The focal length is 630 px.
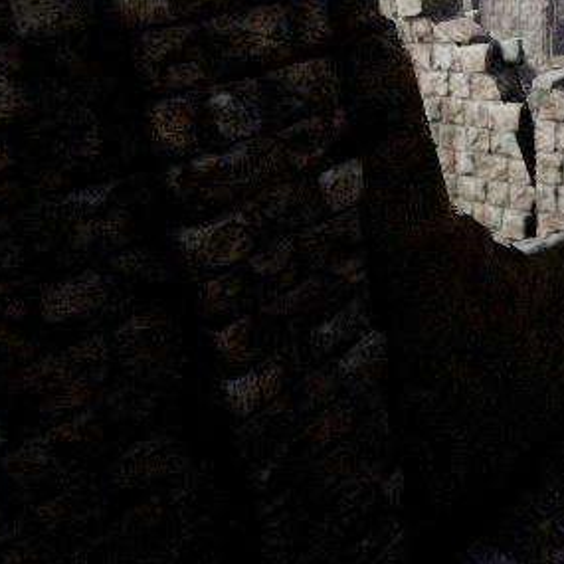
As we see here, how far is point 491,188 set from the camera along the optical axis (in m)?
9.24

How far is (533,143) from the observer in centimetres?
875

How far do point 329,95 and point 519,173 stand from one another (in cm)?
552

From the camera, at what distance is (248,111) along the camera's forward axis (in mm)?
3836

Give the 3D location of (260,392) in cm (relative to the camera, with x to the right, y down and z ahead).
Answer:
(-11, 72, 445)

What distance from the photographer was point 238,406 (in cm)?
434

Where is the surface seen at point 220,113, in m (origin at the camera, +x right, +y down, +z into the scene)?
(-0.33, -0.98, 3.73)

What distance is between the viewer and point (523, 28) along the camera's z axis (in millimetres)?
17595

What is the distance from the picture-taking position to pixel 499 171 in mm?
8975

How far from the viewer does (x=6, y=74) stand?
3.36 meters

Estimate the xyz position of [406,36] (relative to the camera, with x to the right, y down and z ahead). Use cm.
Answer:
(191, -381, 933)

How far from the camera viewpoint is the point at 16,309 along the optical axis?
12.3ft

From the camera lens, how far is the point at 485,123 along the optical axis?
28.9 feet
